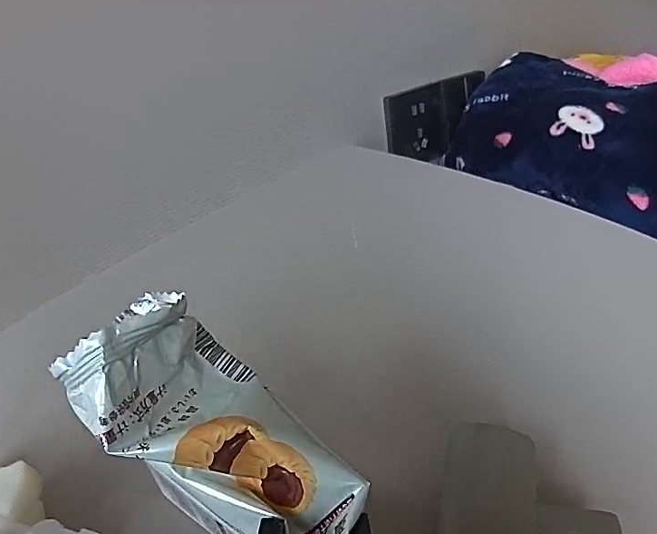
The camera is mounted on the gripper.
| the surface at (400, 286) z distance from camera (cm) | 31.8 |
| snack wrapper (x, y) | (224, 459) |
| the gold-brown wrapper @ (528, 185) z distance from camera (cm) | No gold-brown wrapper in this image |
